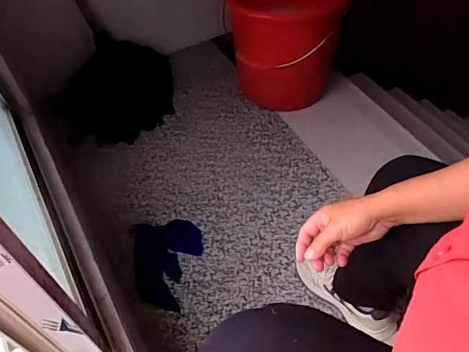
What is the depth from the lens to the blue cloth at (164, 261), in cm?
106.1
